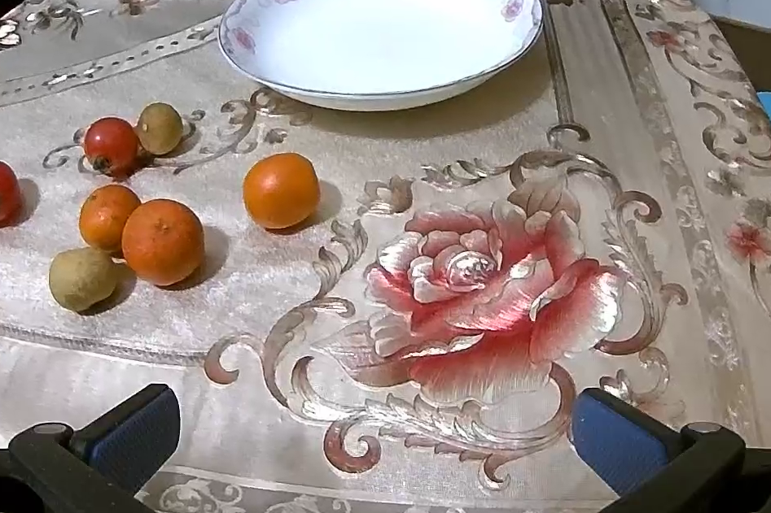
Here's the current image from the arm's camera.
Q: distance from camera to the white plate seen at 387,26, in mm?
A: 352 millimeters
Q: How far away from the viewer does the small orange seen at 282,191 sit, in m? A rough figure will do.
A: 0.24 meters
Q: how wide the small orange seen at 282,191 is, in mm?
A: 32 millimeters
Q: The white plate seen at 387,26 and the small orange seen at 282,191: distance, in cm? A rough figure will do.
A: 16 centimeters
